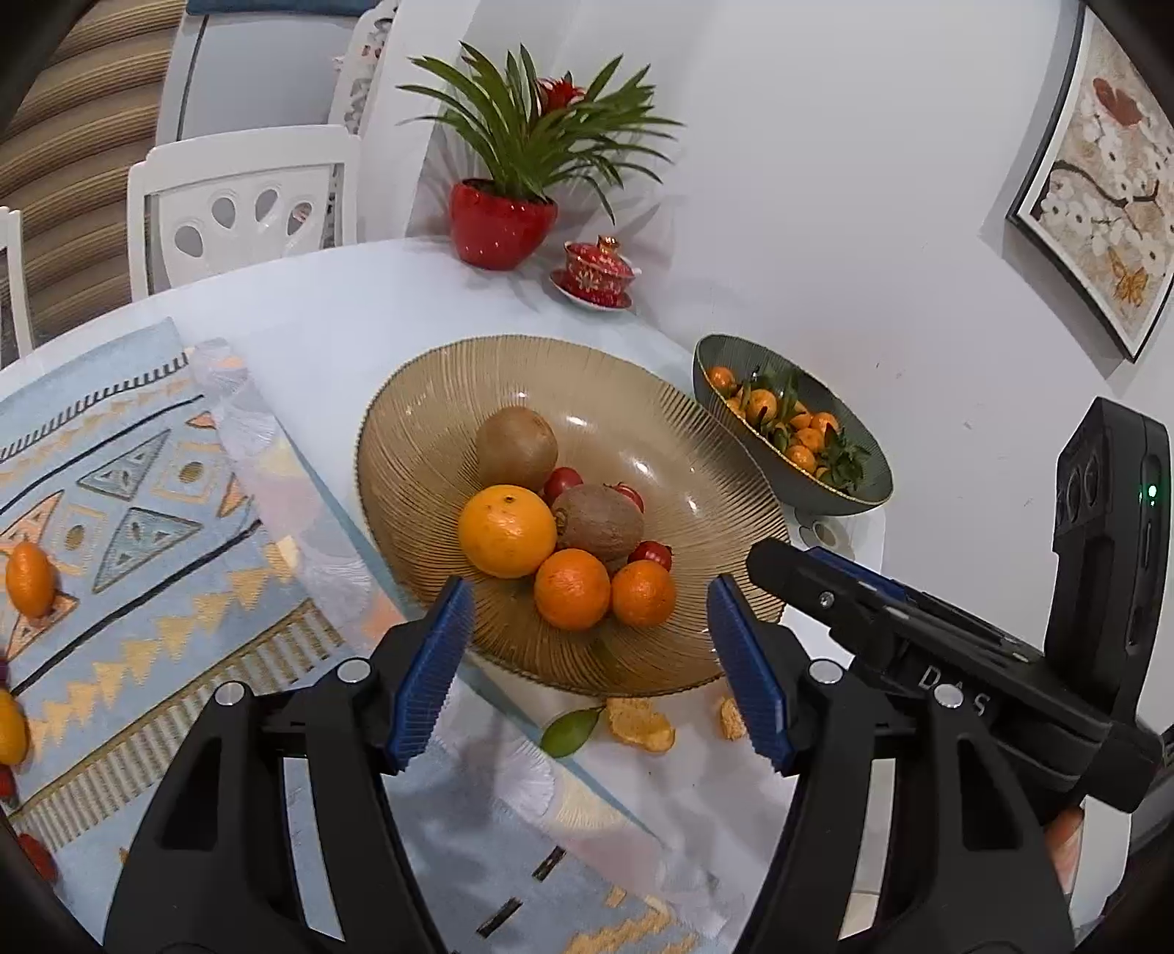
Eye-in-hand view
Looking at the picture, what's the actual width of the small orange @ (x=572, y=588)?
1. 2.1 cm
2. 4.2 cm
2
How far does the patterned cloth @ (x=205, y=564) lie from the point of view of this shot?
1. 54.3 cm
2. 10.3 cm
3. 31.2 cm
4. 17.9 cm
4
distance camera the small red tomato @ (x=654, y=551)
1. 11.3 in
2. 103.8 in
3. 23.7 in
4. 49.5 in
1
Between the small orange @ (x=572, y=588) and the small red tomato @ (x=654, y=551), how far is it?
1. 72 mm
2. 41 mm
1
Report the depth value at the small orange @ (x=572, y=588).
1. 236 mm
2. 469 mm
1
